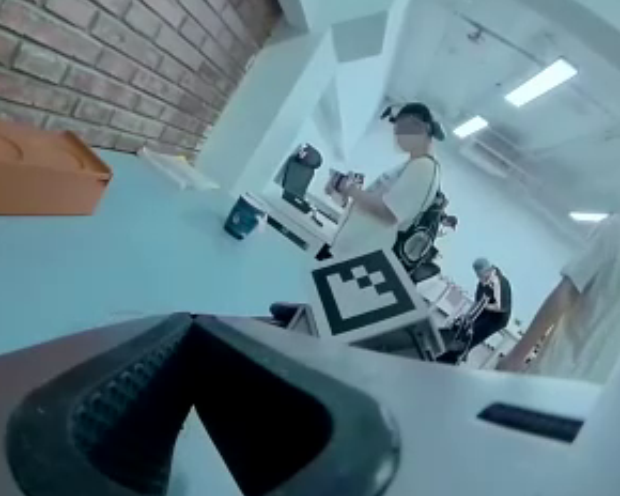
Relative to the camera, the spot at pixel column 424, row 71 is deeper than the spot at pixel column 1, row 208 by 399.0cm.
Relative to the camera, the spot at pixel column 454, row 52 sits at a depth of 343.4cm.
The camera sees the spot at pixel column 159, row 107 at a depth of 75.3cm.
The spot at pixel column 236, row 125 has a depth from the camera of 111.5cm.
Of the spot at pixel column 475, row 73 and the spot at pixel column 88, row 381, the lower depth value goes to the spot at pixel column 88, row 381.
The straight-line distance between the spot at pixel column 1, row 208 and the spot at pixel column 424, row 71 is 503.0cm.
